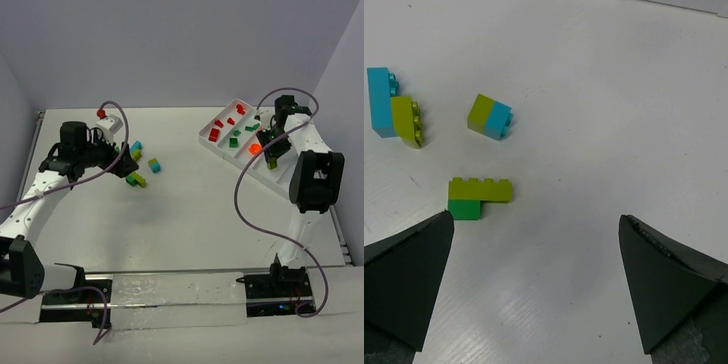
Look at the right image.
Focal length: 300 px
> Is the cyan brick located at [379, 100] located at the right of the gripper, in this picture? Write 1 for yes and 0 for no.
0
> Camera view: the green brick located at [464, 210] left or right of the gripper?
Left
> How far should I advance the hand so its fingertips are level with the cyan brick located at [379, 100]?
16.5 cm
